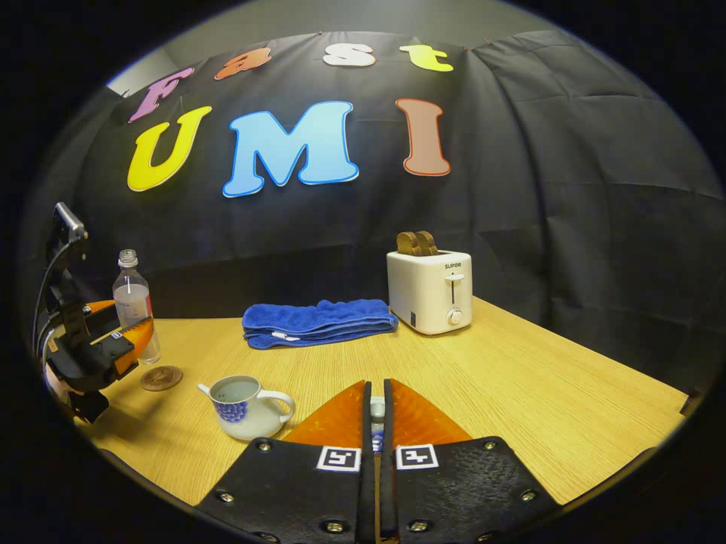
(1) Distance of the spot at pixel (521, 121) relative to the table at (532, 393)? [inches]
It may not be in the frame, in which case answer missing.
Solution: Around 35.7 inches
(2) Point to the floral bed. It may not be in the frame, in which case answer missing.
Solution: missing
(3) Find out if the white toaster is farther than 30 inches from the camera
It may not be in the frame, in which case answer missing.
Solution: No
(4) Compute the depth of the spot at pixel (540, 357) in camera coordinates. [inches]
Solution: Around 11.2 inches
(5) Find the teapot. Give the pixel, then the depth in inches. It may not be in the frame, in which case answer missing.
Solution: (241, 404), 6.6 inches
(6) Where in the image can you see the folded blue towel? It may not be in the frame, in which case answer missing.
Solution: (317, 321)
